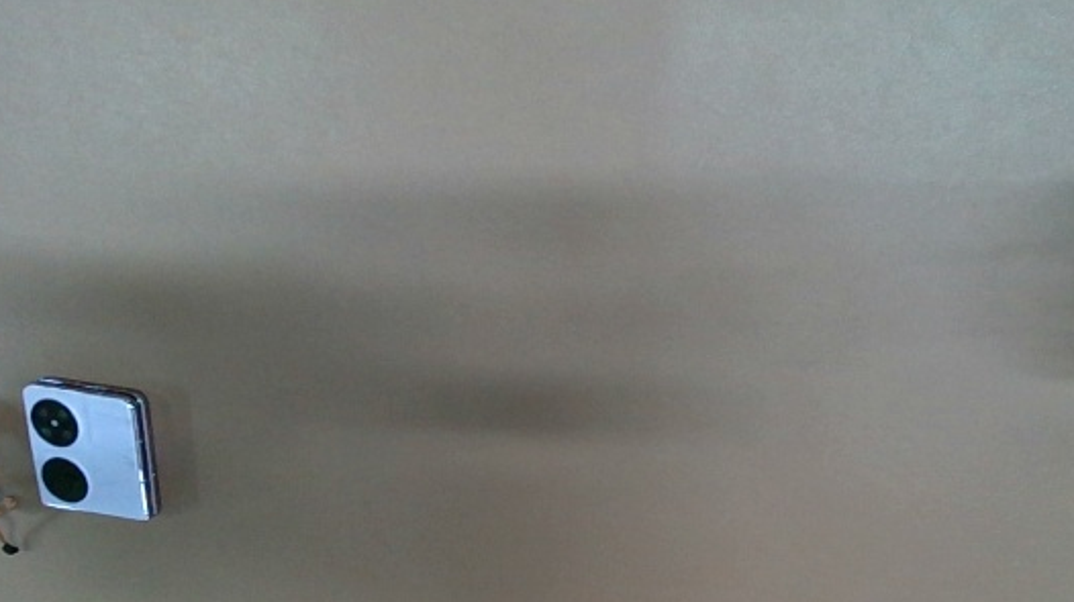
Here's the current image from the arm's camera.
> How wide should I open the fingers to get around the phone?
approximately 3.2 inches
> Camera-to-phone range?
approximately 19.4 inches
